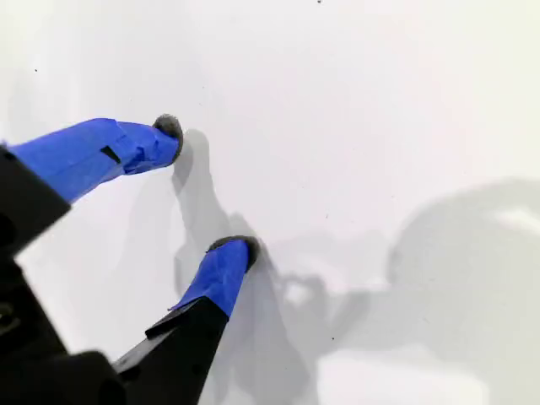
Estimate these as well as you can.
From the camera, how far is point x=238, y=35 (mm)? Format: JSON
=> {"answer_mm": 140}
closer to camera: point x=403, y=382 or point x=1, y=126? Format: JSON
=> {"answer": "point x=403, y=382"}
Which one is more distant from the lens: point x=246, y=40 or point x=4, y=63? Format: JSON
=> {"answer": "point x=4, y=63"}
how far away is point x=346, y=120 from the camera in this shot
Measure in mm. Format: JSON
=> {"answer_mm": 124}
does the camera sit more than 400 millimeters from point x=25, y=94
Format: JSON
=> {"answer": false}
